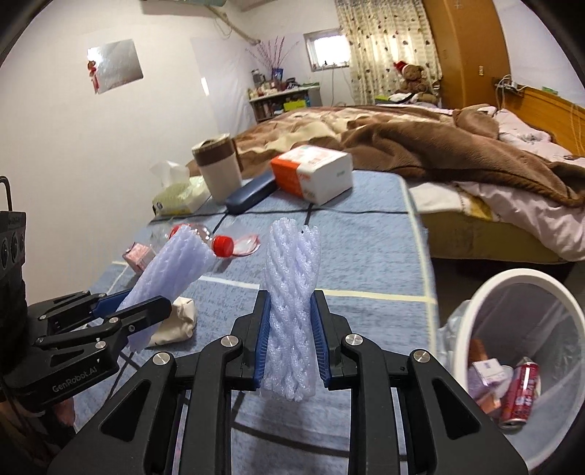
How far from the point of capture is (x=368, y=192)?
14.38 inches

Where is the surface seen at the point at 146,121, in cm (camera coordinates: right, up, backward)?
(-94.4, 81.2, -113.3)

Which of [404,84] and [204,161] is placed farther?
[404,84]

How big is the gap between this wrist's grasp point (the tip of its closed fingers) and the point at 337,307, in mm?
99

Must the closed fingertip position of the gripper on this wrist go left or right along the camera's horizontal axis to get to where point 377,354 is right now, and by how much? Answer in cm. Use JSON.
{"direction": "right", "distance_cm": 3.1}

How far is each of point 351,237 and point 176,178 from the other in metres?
0.406

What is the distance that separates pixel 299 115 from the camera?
55.72 inches

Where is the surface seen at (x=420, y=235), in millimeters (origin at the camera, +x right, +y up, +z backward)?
(176, 9, -261)

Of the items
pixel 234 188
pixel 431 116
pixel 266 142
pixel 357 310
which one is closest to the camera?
pixel 357 310

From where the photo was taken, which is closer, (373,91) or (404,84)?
(404,84)

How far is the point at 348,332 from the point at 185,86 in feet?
6.522

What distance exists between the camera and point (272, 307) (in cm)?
11.2

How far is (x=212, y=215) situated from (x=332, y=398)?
1.246 feet

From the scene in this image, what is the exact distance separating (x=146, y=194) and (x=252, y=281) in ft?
4.527

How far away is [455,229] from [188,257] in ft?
1.998

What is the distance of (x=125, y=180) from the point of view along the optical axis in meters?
1.091

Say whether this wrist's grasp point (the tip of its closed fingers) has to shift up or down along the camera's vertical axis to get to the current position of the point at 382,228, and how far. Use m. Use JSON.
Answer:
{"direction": "up", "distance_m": 0.055}

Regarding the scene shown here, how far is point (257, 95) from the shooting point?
2.128 meters

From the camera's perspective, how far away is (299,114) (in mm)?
1482

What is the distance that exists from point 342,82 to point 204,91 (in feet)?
4.989

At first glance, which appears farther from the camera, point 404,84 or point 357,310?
point 404,84

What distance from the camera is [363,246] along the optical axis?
0.267 metres

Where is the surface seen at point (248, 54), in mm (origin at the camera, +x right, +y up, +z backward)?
(-454, 2212, -1945)

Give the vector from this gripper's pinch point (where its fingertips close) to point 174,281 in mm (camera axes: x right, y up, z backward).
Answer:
(-83, 8, -20)

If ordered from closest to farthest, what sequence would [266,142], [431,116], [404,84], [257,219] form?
[257,219] → [266,142] → [431,116] → [404,84]

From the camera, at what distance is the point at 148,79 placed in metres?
1.037

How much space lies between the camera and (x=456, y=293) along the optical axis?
604 mm
